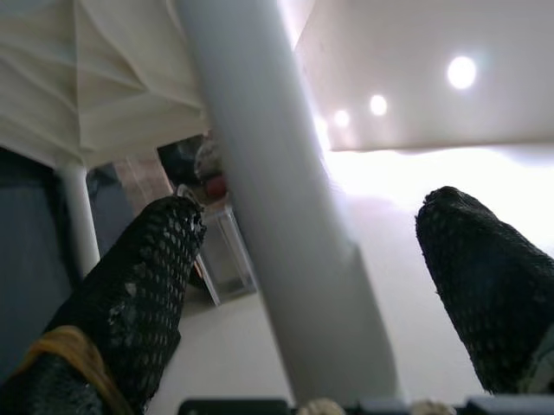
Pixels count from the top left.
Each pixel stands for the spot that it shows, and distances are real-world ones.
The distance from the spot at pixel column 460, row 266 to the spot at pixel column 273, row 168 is 4.9 cm.
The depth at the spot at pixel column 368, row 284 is 9.2 cm.
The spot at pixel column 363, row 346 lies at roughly 8.8 cm from the camera.
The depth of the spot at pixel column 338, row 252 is 8.7 cm.
